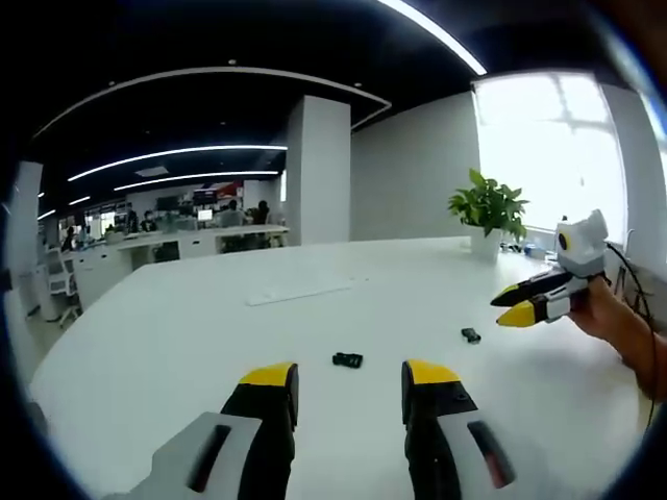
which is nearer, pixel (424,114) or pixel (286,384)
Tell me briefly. Closer: pixel (286,384)
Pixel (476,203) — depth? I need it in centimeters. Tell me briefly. The depth is 74.3 cm.
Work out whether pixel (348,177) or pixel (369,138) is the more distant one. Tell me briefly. That would be pixel (369,138).
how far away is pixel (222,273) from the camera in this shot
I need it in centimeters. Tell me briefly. 50.7 cm or so.
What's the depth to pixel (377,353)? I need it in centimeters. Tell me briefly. I'd estimate 22.8 cm.
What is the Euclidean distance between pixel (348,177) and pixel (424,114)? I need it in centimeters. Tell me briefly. About 139.6 cm.
